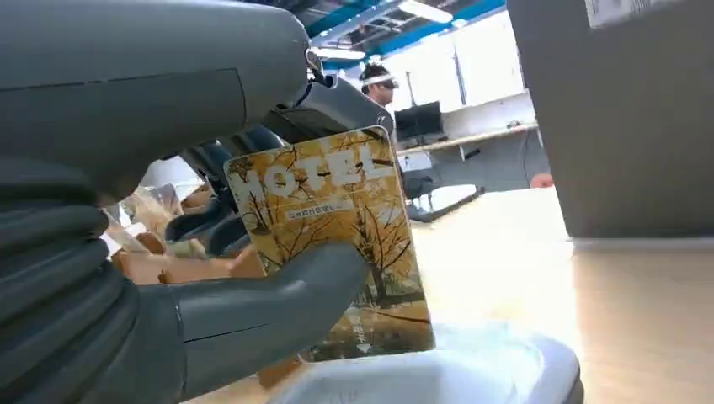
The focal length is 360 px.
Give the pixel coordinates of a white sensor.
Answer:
[471,370]

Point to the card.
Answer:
(333, 228)

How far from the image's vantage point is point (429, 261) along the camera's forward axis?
0.978 feet

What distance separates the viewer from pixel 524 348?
110 millimetres

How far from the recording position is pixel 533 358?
4.13 inches
